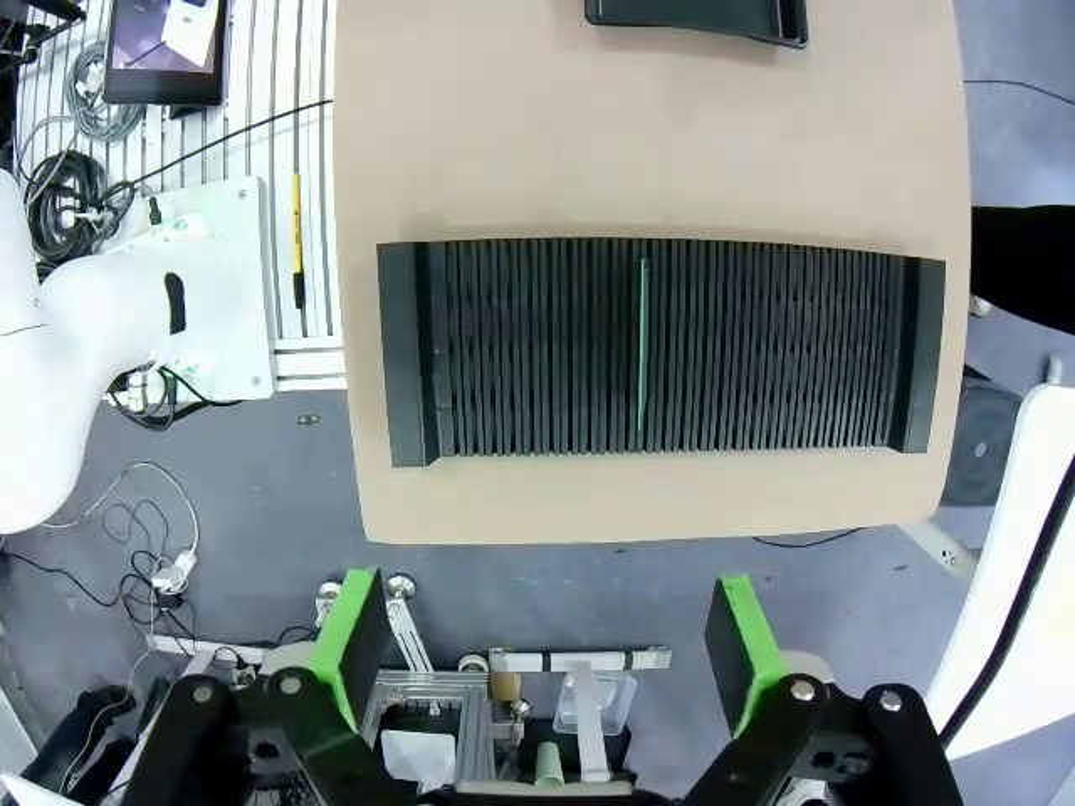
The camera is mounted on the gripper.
The long black ribbed rack sits 47.8 centimeters from the camera.
Side to side, the width of the long black ribbed rack is about 17.5 centimeters.
